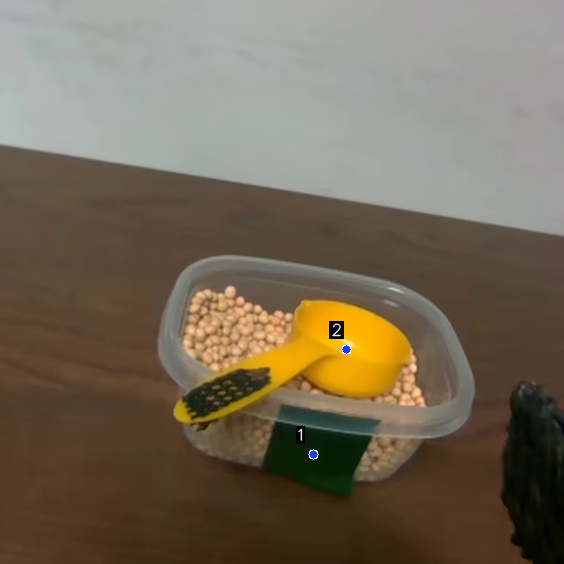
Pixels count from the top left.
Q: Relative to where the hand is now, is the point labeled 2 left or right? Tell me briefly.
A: My answer: right.
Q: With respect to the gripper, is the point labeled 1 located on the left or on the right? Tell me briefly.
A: Looks like right.
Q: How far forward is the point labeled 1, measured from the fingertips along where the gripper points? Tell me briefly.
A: Looks like 13 cm.
